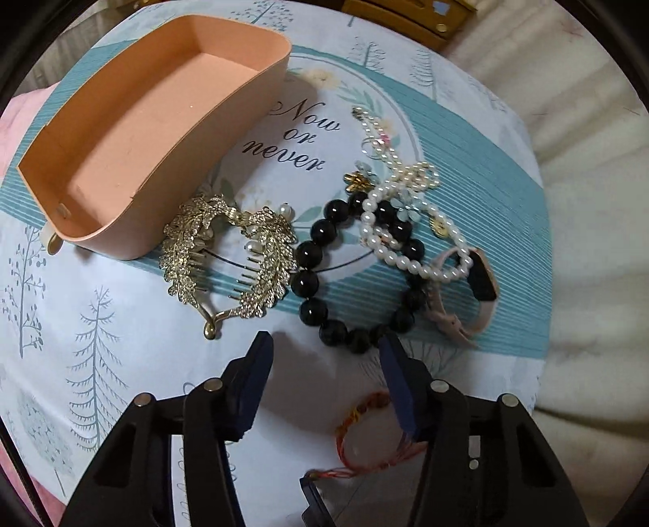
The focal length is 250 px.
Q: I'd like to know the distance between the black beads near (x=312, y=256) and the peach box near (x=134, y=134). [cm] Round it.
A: 16 centimetres.
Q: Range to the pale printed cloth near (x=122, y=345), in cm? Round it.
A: 11 centimetres.
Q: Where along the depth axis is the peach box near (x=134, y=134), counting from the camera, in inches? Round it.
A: 5 inches.
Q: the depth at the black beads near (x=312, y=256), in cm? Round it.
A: 14 centimetres.
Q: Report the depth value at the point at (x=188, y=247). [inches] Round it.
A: 4 inches.
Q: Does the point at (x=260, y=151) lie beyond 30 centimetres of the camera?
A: No.
